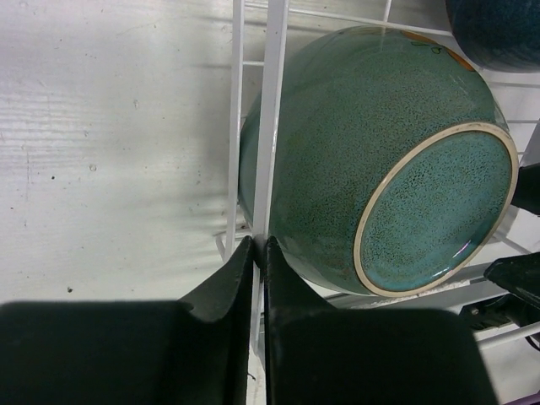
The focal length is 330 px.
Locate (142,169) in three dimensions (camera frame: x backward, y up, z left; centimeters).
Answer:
(-21.2, 2.3, 8.6)

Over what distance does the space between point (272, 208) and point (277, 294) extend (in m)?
0.062

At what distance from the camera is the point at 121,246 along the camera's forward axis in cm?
23.1

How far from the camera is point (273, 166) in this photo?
0.135m

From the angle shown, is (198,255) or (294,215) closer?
(294,215)

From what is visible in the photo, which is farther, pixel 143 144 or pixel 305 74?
pixel 143 144

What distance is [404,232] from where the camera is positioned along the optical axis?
0.491 feet

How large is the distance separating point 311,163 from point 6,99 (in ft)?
0.539

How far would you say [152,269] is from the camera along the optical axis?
0.810ft

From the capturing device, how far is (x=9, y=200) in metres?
0.192

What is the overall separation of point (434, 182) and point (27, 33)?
207mm

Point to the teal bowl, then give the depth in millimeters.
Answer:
(371, 160), 128 millimeters

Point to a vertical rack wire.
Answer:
(274, 101)

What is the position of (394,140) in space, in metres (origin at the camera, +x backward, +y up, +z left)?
(-0.127, 0.025, -0.046)

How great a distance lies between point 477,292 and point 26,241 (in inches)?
11.89

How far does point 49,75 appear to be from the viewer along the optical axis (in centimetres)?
17.2

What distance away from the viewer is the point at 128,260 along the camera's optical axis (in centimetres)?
23.7

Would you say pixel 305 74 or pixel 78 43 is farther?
pixel 78 43

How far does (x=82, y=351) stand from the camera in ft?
0.107
